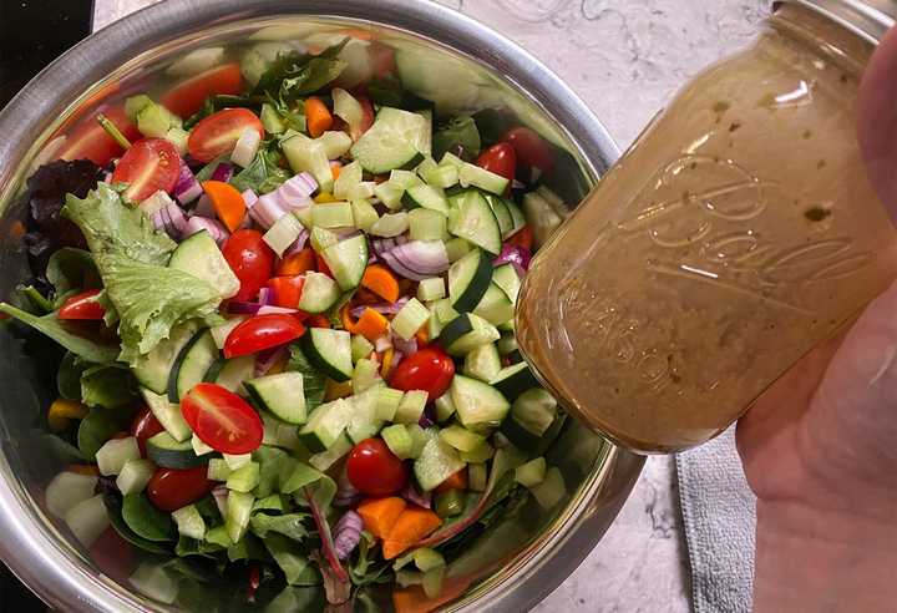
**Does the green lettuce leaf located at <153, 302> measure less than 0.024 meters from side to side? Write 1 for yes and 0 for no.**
0

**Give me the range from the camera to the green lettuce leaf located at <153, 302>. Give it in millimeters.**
462 millimeters

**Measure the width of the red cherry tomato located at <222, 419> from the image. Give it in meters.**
0.019 meters

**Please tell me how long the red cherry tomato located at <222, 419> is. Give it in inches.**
1.2 inches

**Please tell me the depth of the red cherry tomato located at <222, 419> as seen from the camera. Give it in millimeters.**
470 millimeters

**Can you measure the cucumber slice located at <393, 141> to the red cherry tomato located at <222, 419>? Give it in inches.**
4.9 inches

